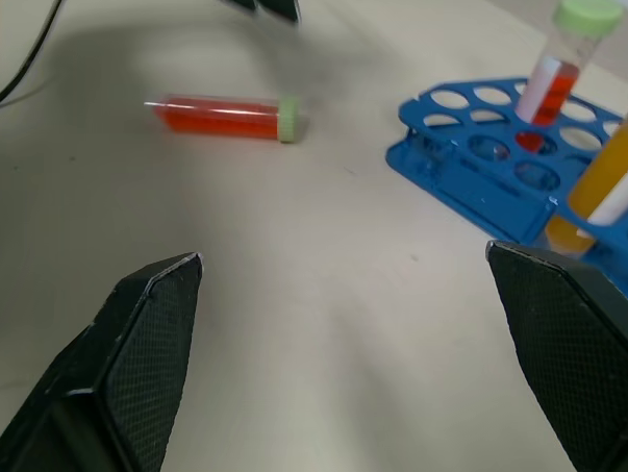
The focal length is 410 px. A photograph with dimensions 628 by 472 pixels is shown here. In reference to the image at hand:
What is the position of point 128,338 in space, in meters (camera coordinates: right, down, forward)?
(-0.028, 0.015, 0.061)

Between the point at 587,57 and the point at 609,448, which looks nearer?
the point at 609,448

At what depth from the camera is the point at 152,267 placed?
8.1 centimetres

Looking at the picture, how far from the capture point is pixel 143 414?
64 millimetres

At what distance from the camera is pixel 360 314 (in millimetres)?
231

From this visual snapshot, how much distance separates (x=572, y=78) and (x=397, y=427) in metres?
0.247

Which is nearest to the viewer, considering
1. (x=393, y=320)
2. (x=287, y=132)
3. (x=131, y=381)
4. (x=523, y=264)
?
(x=131, y=381)

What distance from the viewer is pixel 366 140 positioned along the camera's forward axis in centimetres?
34.1

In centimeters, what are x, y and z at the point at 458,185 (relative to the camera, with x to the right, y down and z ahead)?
(9.9, -3.4, 28.3)

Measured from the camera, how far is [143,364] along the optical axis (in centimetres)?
6.5

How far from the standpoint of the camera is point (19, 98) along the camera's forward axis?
33.4 centimetres

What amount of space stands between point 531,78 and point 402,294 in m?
0.181

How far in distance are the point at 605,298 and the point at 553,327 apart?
11 mm

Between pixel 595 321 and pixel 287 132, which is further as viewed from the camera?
pixel 287 132

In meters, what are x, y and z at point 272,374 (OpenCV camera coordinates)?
(-0.021, 0.069, 0.204)

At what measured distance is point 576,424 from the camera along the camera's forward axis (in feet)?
0.226

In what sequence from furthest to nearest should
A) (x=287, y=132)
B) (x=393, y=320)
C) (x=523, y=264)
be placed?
(x=287, y=132), (x=393, y=320), (x=523, y=264)

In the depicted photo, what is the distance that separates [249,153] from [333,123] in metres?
0.082

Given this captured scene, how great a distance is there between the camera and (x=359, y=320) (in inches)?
9.00

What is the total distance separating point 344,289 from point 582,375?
17.7cm

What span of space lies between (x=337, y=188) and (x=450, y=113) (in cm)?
9.9

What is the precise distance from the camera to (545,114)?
0.949 feet

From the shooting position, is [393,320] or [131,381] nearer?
[131,381]
